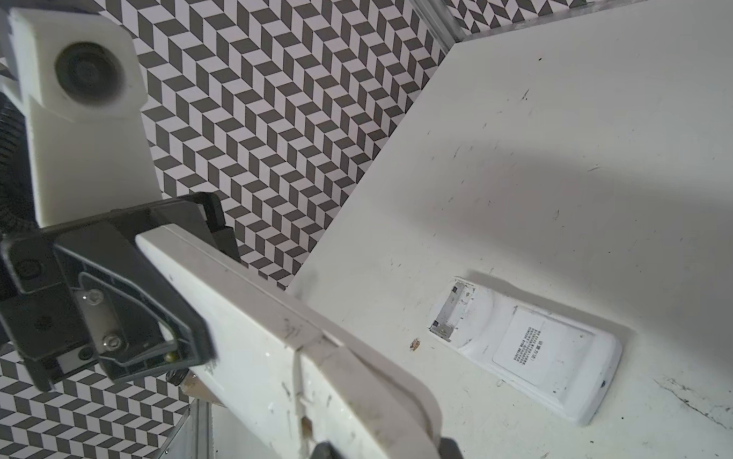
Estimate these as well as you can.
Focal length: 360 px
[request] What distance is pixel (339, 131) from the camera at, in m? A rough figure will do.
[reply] 0.67
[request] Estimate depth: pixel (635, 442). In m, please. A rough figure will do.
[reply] 0.18
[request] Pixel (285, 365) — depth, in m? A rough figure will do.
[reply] 0.09
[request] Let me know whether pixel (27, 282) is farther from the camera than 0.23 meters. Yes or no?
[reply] No
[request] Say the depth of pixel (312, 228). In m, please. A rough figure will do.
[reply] 0.69
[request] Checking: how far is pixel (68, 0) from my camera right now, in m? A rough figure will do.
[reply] 0.15
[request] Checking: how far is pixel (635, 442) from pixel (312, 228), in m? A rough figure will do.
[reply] 0.57
